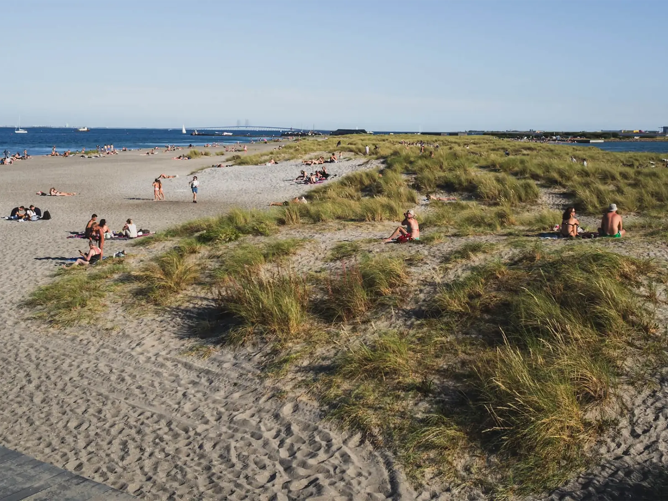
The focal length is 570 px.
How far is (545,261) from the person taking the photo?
944cm

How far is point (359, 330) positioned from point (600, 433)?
3646 mm

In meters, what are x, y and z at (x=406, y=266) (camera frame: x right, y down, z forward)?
(1.29, 0.29, 10.21)

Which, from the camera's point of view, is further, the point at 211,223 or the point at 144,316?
the point at 211,223

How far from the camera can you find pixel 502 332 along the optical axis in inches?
276

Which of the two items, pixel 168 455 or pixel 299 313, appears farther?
pixel 299 313

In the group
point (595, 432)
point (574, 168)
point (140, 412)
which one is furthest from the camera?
point (574, 168)

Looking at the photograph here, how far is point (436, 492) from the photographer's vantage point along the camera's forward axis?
200 inches

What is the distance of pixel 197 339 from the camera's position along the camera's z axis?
28.8ft

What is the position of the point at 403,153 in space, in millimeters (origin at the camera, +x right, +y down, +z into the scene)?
(3902, -5433, 31834)

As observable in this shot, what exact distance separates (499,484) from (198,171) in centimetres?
3513

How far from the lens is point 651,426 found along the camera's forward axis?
552cm

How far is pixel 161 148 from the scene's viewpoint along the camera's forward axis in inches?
3050

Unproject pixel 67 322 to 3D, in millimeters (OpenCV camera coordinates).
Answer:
(-4368, 1184, 9620)

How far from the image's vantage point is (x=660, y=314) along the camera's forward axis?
7.38 m

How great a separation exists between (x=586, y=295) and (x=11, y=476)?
685 centimetres

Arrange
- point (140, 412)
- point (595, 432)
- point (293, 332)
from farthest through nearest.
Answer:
1. point (293, 332)
2. point (140, 412)
3. point (595, 432)

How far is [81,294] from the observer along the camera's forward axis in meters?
10.6

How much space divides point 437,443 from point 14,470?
3.82m

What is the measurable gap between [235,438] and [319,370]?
1565mm

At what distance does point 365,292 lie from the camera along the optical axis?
355 inches

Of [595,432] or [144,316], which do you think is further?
[144,316]

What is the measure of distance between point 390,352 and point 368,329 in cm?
110
